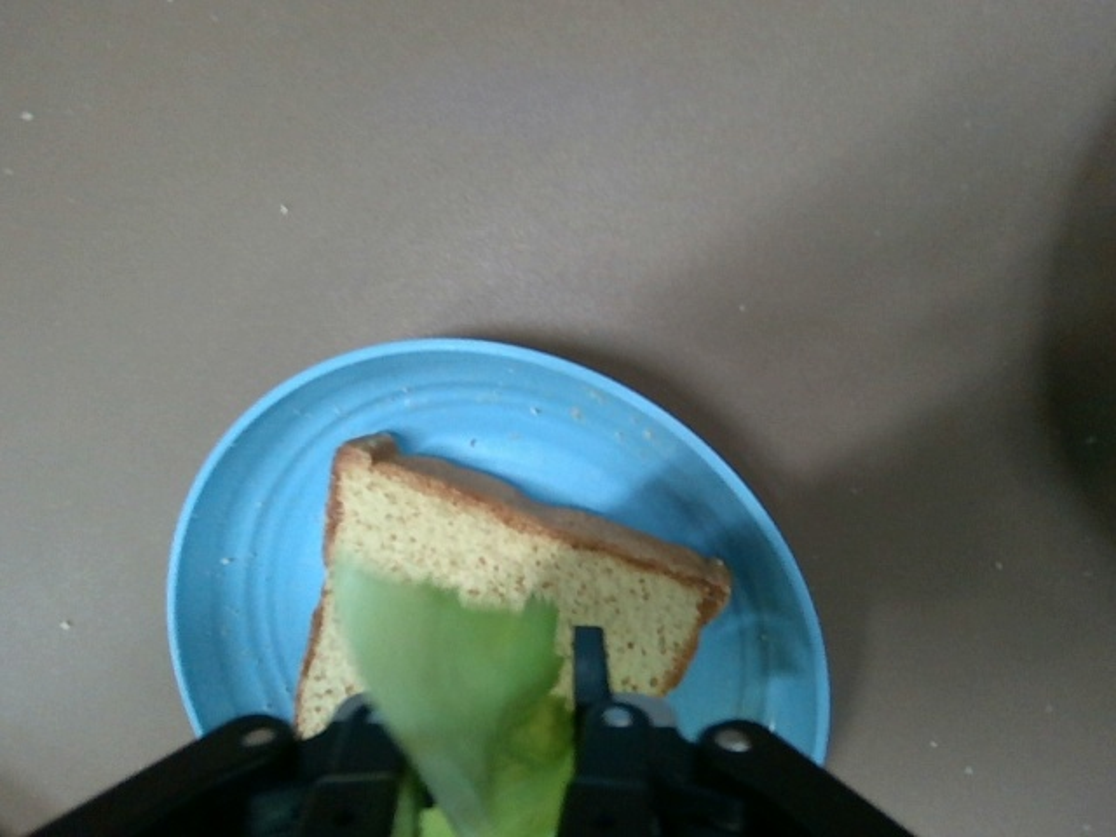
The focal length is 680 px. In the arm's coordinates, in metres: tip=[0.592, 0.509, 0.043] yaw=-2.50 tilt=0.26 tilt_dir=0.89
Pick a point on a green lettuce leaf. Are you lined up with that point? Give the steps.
Green lettuce leaf: at (459, 679)
Going straight down, the gripper lands at: (518, 667)
Error right in the image ≈ -0.005 m
Error up in the image ≈ 0.010 m
Image right, in the arm's axes = (cos(yaw), sin(yaw)) = (cos(-2.50), sin(-2.50)) = (-0.801, -0.598)
Image up, in the arm's axes = (-sin(yaw), cos(yaw)) = (0.598, -0.801)
Move = error right × image right + error up × image up = -0.005 × (-0.801, -0.598) + 0.010 × (0.598, -0.801) = (0.010, -0.005) m
Target = tip + move = (0.592, 0.509) + (0.010, -0.005) = (0.602, 0.504) m
Distance to move = √(0.010² + (-0.005)²) = 0.011 m
Lined up (within 0.02 m)? 0.011 < 0.02, so yes
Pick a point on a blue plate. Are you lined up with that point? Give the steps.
Blue plate: at (517, 414)
Going straight down, the gripper lands at: (518, 667)
Error right in the image ≈ -0.009 m
Error up in the image ≈ 0.057 m
Image right, in the arm's axes = (cos(yaw), sin(yaw)) = (cos(-2.50), sin(-2.50)) = (-0.801, -0.598)
Image up, in the arm's axes = (-sin(yaw), cos(yaw)) = (0.598, -0.801)
Move = error right × image right + error up × image up = -0.009 × (-0.801, -0.598) + 0.057 × (0.598, -0.801) = (0.041, -0.040) m
Target = tip + move = (0.592, 0.509) + (0.041, -0.040) = (0.633, 0.469) m
Distance to move = √(0.041² + (-0.040)²) = 0.057 m
Lined up (within 0.02 m)? 0.057 ≥ 0.02, so no
